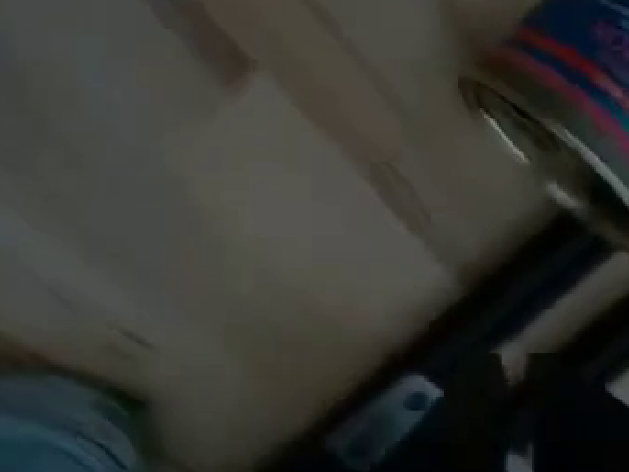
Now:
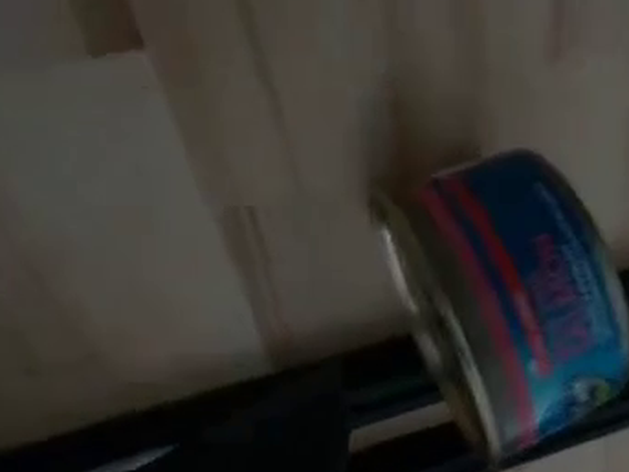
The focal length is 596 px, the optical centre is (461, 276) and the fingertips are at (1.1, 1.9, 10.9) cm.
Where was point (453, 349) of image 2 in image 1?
[576, 155]
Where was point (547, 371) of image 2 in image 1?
out of view
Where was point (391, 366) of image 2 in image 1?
[557, 237]
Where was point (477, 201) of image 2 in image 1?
[540, 30]
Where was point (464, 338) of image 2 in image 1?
[576, 138]
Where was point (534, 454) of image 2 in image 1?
out of view
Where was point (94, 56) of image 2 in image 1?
[227, 86]
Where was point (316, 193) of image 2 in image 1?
[425, 117]
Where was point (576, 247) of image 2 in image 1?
out of view
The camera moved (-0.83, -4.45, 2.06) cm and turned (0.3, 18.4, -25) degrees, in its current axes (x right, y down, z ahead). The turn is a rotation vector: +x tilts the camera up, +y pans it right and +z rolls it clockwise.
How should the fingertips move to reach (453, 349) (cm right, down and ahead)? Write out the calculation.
Match in image 1: (576, 155)
Lens distortion: small
With the camera's turn undone = (576, 155) rotated by (-0.3, -18.4, 25) degrees = (428, 179)
Disparity in y = 179 - 349 = -170 px
Pixels from centre = 179 - 276 = -97 px
Depth = (focal length * move down - pixels from centre * move ahead) / disparity = (596 * (-4.45) - (-97) * 2.06) / (-170) = (-2652.2 - (-199.82)) / (-170) = -2452.38 / (-170) = 14.4 cm
Right of the camera = (x - centre x) * depth / focal length = (453 - 461) * 14.4 / 596 = -0.2 cm
Down from the camera = (y - centre y) * depth / focal length = (349 - 276) * 14.4 / 596 = 1.8 cm
From the fingertips = (right, down, depth) - fingertips = (-0.2, 1.8, 14.4) - (1.1, 1.9, 10.9) = (-1.3, -0.1, 3.5) cm
Would closing now pinch that exact spot? no
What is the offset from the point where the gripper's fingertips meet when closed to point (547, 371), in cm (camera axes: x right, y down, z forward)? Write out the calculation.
Match in image 1: out of view, so can't triangulate
Depth ≈ 14.0 cm
Right of the camera = (x - centre x) * depth / focal length = (547 - 461) * 14.0 / 596 = 2.0 cm
Down from the camera = (y - centre y) * depth / focal length = (371 - 276) * 14.0 / 596 = 2.2 cm
From the fingertips = (right, down, depth) - fingertips = (2.0, 2.2, 14.0) - (1.1, 1.9, 10.9) = (0.9, 0.3, 3.1) cm
Would closing now pinch that exact spot? no
